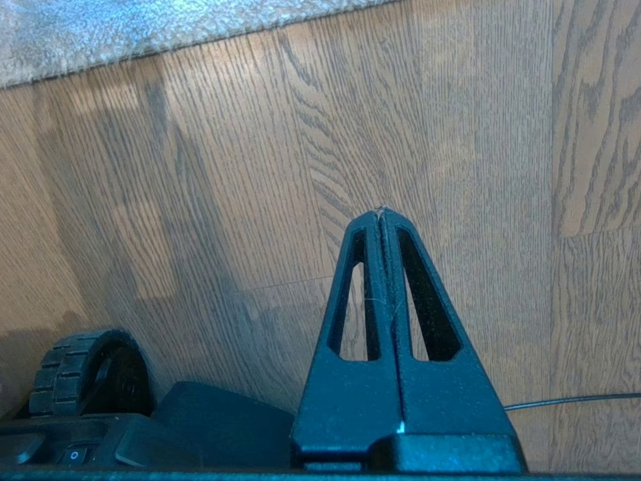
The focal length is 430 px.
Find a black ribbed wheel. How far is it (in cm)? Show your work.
Pixel: (92, 375)
Opposite edges: (37, 373), (146, 371)
Size in the image = sqrt((146 - 37)^2 + (373 - 371)^2) = 109 px
Physical size ≈ 12.4 cm
Distance = focal length * physical size / size in the image = 430 * 12.4 / 109 = 48.9 cm
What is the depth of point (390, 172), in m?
0.454
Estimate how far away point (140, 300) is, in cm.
53.1
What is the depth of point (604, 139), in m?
0.434
